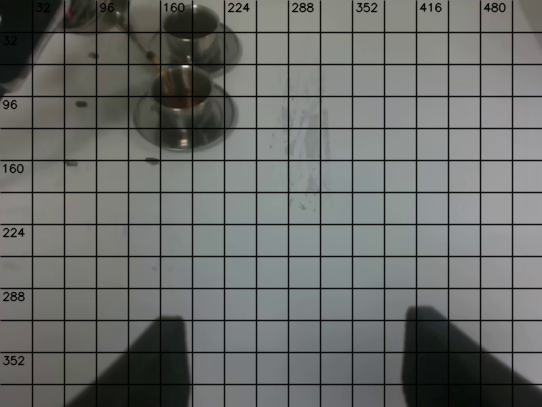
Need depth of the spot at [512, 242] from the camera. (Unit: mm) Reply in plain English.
423 mm.
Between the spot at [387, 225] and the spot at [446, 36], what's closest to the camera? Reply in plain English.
It's the spot at [387, 225].
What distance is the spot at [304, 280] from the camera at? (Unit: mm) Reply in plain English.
The camera is 397 mm from the spot at [304, 280].
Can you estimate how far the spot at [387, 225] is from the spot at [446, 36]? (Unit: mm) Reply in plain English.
I'd say 273 mm.
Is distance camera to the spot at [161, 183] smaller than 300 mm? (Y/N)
N
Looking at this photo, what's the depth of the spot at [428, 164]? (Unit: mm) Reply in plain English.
Roughly 470 mm from the viewpoint.
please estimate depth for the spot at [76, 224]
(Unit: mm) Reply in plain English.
Roughly 423 mm from the viewpoint.
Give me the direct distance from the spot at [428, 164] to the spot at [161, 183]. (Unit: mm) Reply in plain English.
240 mm or so.
